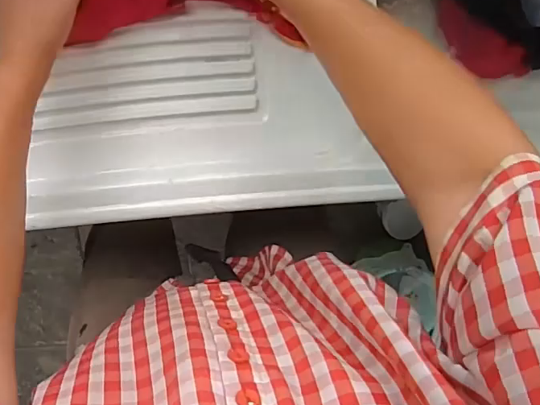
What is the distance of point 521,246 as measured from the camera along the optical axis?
0.701 ft

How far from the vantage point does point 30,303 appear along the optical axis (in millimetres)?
1298

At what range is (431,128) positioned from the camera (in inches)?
11.16

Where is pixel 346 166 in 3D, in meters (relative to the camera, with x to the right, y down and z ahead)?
(0.077, -0.036, 0.486)

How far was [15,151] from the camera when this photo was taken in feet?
0.996

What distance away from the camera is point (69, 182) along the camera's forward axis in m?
0.425

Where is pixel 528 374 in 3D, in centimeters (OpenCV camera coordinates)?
(11.3, 6.6, 17.8)

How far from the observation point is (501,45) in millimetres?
621

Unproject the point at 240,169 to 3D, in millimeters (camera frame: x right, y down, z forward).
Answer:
(-27, -31, 461)

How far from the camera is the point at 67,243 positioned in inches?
49.44

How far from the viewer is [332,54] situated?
0.313 metres

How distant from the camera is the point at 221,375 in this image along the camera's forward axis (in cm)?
24.6
